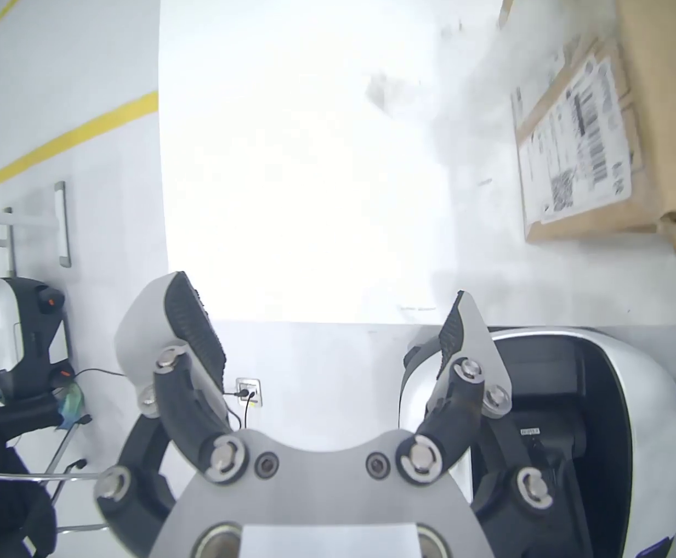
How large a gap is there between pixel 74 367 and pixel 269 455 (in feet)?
6.685

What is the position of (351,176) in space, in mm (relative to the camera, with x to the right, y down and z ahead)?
(16, -119, 305)

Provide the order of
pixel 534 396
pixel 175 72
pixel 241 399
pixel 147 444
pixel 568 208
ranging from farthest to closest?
pixel 241 399
pixel 534 396
pixel 175 72
pixel 568 208
pixel 147 444

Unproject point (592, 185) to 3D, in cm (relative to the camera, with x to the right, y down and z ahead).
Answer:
(16.6, -6.1, 16.5)

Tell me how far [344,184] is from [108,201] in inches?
58.76

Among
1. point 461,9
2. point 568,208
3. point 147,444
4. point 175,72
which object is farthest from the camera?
point 175,72

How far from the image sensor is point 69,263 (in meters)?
1.311

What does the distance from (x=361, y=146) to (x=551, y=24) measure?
18.4cm

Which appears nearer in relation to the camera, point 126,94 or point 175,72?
point 175,72

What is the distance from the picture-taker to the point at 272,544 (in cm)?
4.7

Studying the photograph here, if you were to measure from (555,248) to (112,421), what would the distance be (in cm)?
195.2

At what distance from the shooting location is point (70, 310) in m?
1.340

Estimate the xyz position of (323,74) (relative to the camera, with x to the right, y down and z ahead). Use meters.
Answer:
(-0.017, -0.244, 0.305)

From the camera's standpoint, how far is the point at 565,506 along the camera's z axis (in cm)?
51.2

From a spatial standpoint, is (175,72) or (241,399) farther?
(241,399)

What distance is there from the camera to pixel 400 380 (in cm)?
90.8

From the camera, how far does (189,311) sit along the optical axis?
0.094 m

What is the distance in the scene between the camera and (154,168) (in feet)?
3.700

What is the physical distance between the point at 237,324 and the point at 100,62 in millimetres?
1549

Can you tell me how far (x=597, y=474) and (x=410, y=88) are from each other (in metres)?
0.779

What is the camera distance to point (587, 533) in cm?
47.0

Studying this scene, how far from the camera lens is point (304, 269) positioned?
0.329m
